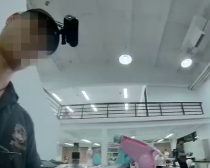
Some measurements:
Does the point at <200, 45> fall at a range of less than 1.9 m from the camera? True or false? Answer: False
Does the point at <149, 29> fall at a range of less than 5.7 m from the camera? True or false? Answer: True
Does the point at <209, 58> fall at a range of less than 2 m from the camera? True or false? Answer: False
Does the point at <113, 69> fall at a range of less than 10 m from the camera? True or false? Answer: True
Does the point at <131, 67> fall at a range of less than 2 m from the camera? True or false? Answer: False
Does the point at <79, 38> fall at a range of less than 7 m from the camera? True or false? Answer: True
